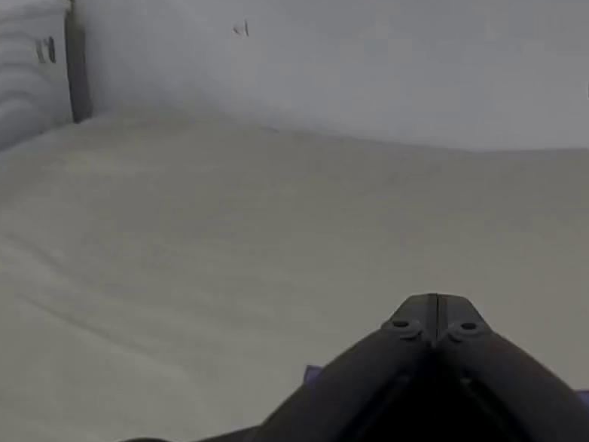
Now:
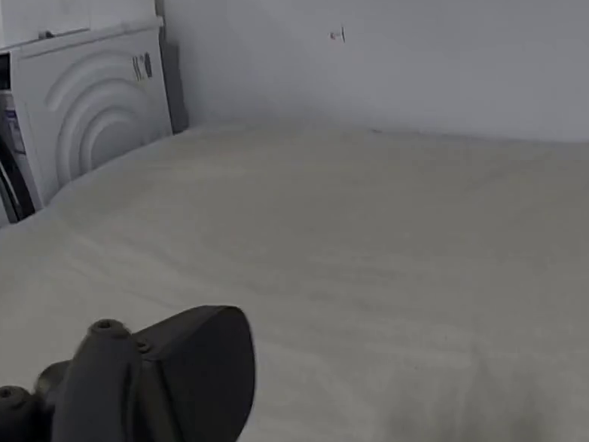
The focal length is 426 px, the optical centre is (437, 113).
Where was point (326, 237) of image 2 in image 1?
[204, 242]
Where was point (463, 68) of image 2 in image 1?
[366, 70]
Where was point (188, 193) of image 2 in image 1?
[77, 188]
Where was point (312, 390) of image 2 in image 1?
[173, 403]
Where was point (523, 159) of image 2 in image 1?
[418, 167]
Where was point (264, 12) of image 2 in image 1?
[171, 1]
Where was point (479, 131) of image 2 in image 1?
[379, 136]
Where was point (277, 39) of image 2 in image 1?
[181, 30]
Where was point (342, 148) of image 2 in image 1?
[236, 147]
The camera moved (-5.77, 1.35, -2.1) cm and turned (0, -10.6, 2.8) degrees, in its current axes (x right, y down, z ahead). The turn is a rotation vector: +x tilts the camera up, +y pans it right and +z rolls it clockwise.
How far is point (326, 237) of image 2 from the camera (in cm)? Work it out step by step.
Match in image 1: (204, 242)
Lens distortion: too large to triangulate
Depth by eye ~ 63.8 cm
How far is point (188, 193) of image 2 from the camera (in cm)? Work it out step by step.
Match in image 1: (77, 188)
Lens distortion: too large to triangulate
Depth by eye ~ 75.5 cm
